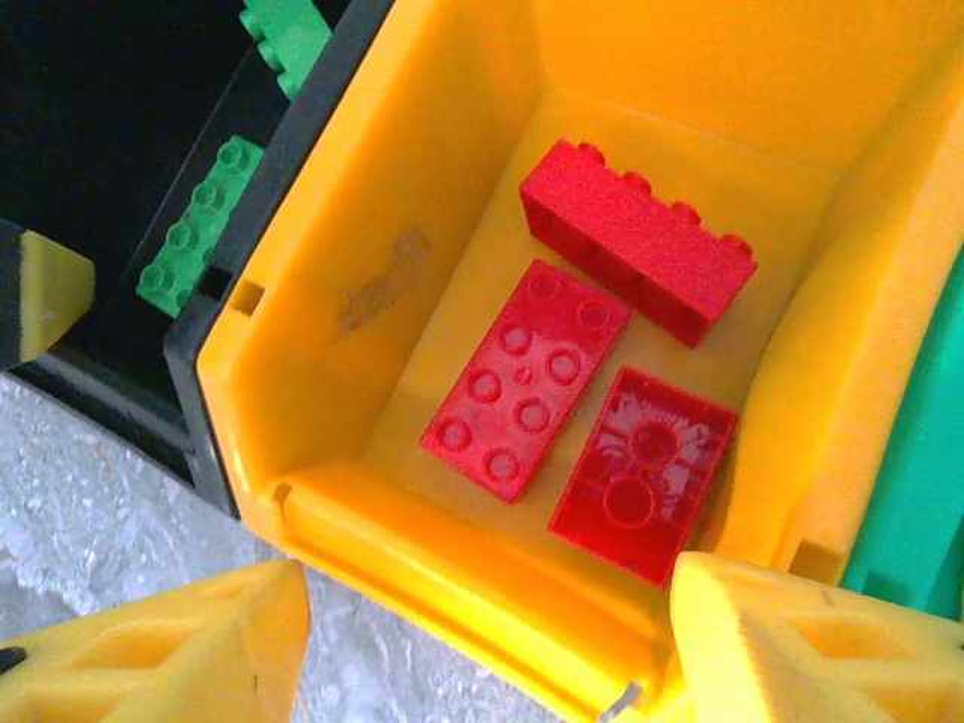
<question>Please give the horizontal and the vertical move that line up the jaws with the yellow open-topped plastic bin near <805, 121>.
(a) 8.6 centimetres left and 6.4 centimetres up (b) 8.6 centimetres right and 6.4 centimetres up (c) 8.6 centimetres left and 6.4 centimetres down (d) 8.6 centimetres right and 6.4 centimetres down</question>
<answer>(b) 8.6 centimetres right and 6.4 centimetres up</answer>
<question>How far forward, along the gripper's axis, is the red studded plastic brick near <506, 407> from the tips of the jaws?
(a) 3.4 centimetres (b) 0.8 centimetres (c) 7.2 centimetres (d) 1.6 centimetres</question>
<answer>(c) 7.2 centimetres</answer>
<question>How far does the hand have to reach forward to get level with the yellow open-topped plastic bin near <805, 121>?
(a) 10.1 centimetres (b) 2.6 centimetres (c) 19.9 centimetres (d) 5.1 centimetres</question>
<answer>(a) 10.1 centimetres</answer>
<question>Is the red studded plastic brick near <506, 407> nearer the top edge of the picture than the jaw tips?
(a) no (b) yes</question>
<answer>(b) yes</answer>
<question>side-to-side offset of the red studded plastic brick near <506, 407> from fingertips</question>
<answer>0.6 centimetres right</answer>
